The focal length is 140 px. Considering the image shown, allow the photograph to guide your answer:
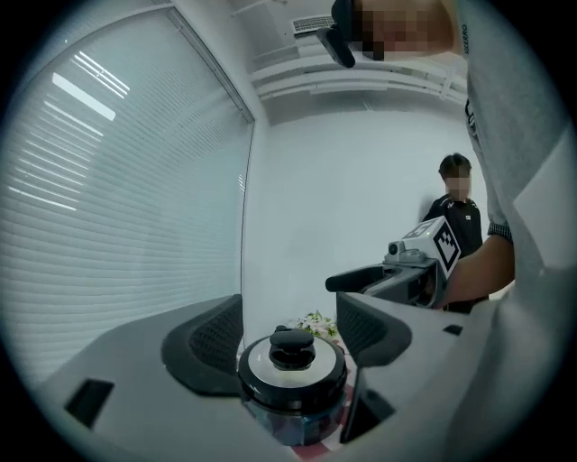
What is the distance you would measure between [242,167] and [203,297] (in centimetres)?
79.6

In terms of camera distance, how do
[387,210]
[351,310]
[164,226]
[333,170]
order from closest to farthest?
[351,310]
[164,226]
[387,210]
[333,170]

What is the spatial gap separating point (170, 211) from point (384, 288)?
0.596 metres

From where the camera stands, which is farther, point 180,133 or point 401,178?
point 401,178

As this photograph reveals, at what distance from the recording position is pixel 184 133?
416 millimetres

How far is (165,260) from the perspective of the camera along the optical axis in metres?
0.358

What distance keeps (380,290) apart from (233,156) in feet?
3.082

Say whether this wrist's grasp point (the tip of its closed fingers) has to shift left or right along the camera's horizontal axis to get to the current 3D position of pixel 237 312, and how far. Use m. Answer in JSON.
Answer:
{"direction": "left", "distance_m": 0.040}

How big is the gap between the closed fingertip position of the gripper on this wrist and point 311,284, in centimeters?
87.7

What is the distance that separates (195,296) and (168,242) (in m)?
0.242

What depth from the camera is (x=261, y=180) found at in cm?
107.4

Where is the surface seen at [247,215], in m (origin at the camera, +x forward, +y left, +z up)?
(0.848, 0.264, 0.090)

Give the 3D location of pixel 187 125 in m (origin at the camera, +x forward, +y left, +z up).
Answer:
(0.425, 0.438, 0.451)

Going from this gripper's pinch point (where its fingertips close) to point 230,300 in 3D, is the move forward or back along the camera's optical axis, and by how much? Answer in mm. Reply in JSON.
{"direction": "back", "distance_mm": 35}

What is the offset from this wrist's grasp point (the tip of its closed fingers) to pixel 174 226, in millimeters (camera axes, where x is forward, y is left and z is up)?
(295, 418, 65)

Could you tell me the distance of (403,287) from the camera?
11.4 cm

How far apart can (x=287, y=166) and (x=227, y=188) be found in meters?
0.627

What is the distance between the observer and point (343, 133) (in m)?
1.057

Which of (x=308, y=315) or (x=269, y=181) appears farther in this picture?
(x=269, y=181)

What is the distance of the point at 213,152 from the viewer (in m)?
0.593

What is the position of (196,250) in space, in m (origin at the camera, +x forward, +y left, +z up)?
(0.496, 0.378, -0.088)

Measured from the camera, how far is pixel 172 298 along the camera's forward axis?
357 millimetres

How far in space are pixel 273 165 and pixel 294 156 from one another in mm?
205

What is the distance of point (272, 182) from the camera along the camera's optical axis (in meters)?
1.139

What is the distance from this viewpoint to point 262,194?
3.559 ft

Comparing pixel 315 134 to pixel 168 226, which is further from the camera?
pixel 315 134

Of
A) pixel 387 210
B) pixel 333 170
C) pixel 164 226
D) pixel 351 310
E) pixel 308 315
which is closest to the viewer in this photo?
pixel 351 310
